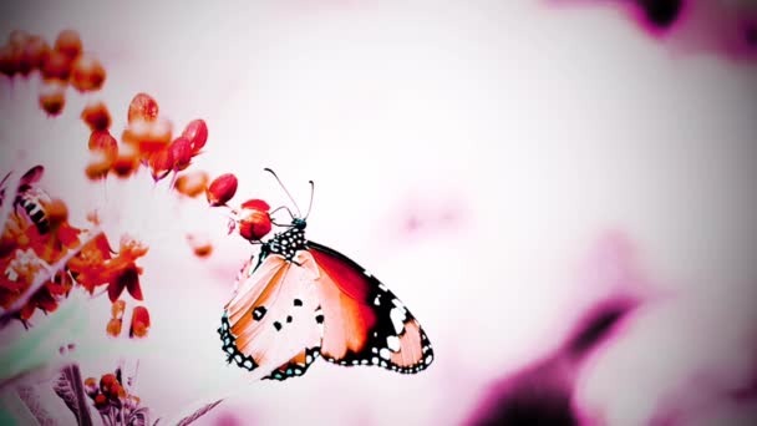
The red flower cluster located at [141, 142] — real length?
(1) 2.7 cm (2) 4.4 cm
(1)
